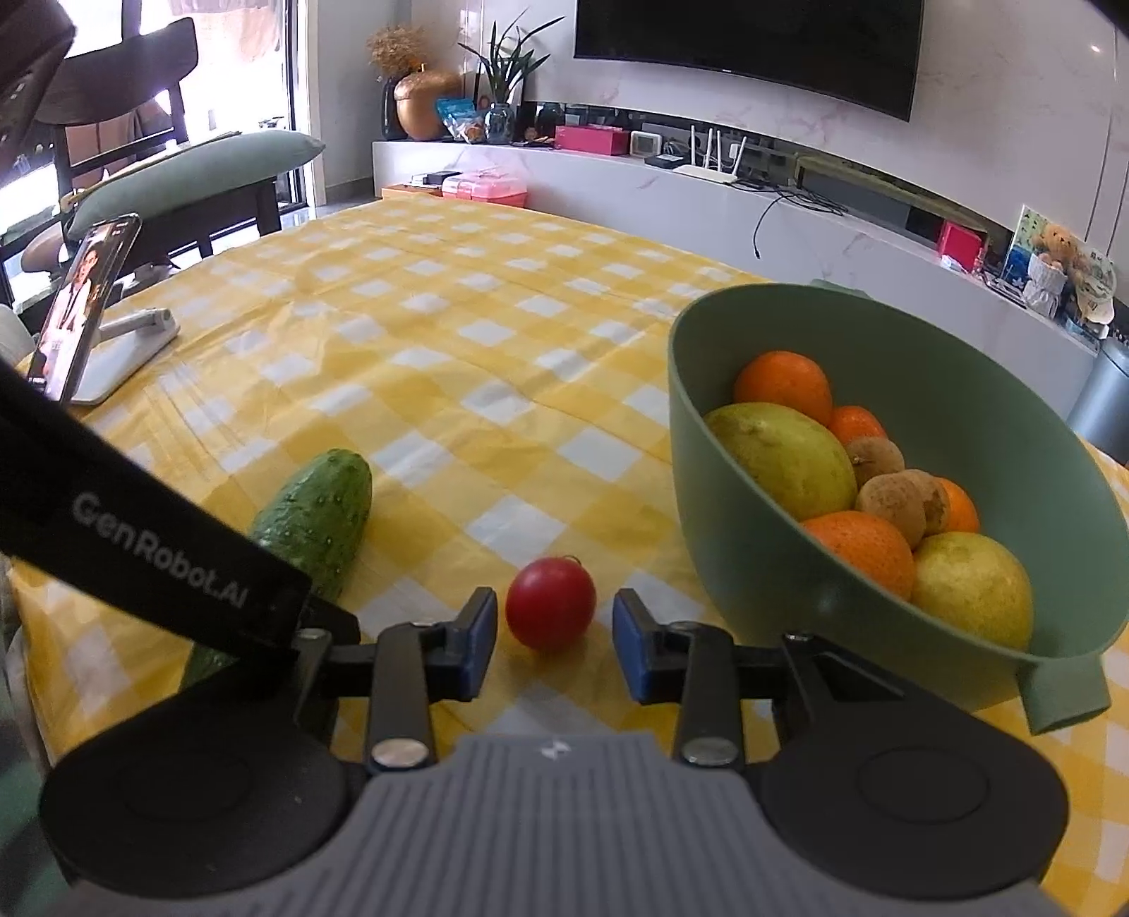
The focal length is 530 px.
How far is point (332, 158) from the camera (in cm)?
218.7
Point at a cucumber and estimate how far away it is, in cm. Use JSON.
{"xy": [317, 519], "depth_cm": 16.3}
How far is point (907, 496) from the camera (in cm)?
14.4
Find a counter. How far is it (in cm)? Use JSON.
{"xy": [494, 367], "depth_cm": 29.2}
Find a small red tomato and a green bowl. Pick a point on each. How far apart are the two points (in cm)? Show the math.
Small red tomato: pixel (551, 602), depth: about 15.2 cm
Green bowl: pixel (741, 537), depth: about 12.1 cm
Offset in the image plane: about 5.1 cm
Depth offset = 15.2 - 12.1 = 3.1 cm
Straight-line distance = sqrt(offset in the image plane^2 + depth offset^2) = sqrt(5.1^2 + 3.1^2) = 6.0 cm
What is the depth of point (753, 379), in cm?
20.5
